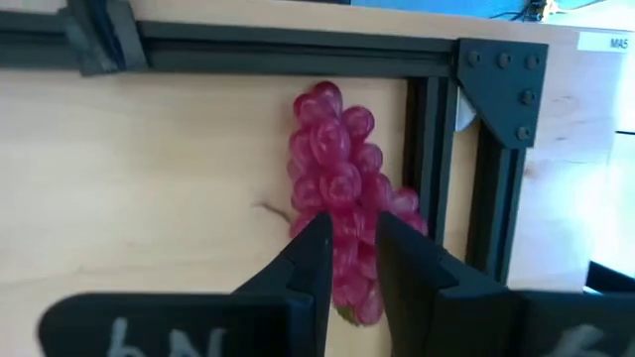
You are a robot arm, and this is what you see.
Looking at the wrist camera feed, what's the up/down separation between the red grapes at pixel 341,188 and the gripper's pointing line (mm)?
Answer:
2 mm up
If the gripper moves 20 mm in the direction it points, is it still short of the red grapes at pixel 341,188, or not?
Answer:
yes
